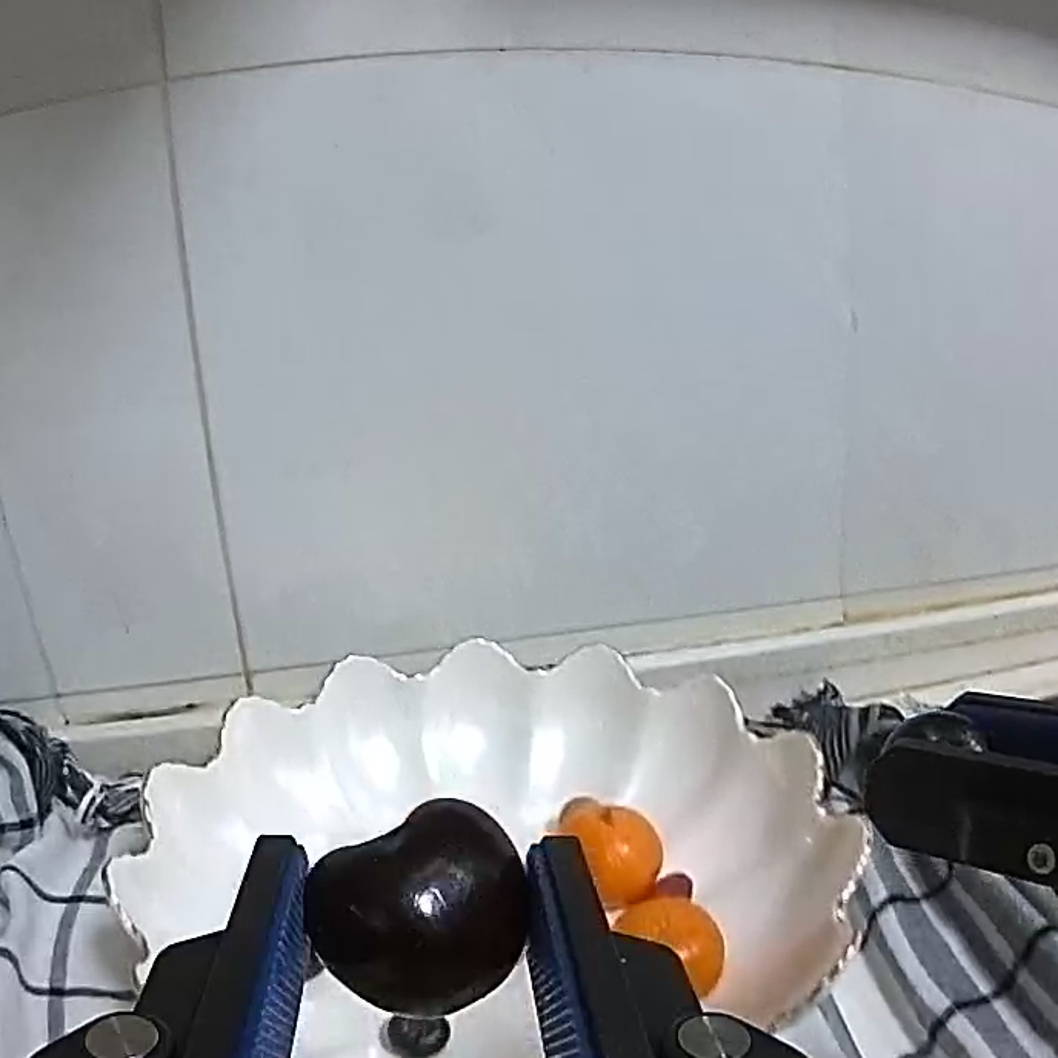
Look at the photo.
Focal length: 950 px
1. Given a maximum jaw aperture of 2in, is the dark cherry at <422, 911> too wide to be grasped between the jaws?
No
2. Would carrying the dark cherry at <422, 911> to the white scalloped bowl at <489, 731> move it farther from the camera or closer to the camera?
Farther
